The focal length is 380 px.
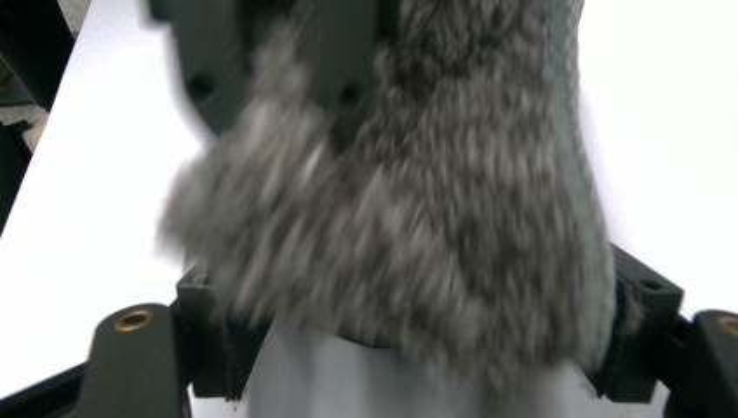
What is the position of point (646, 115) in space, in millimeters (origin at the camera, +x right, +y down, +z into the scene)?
(99, -34, 133)

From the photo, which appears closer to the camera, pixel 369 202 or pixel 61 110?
pixel 369 202

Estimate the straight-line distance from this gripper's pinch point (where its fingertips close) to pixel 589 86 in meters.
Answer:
0.10

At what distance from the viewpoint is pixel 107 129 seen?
13.4 centimetres

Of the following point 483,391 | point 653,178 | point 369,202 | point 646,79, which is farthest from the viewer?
point 646,79

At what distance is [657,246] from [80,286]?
16.6 cm

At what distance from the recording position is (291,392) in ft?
0.30

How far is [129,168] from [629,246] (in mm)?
159

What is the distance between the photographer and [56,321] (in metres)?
0.10

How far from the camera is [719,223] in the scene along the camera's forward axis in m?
0.11

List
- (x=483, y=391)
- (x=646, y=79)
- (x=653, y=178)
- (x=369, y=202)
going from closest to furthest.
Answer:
(x=369, y=202) → (x=483, y=391) → (x=653, y=178) → (x=646, y=79)

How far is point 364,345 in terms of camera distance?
9.6 cm

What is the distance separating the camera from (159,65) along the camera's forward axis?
15.0cm

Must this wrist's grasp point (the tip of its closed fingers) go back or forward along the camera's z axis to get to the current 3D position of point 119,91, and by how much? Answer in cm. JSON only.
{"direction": "forward", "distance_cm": 3.1}

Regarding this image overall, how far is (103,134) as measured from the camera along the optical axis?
133mm

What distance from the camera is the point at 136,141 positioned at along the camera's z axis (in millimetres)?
131

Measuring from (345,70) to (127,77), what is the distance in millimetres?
133

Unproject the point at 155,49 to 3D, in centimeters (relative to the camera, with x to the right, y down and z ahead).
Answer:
(-8.7, -6.6, 15.4)

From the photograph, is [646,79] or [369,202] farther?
[646,79]

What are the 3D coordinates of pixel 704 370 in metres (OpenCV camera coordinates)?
(0.047, 0.022, 0.052)

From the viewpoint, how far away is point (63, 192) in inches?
4.78

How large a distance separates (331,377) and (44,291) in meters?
0.09

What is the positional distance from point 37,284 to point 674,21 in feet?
0.82

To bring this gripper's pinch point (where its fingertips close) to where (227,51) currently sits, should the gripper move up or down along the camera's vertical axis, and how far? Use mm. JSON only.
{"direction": "up", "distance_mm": 29}

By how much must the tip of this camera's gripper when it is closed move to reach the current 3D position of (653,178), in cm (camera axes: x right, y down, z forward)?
(8.3, -1.8, 0.8)

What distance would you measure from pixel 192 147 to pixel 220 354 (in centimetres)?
8.8

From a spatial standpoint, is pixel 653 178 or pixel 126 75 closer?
pixel 653 178
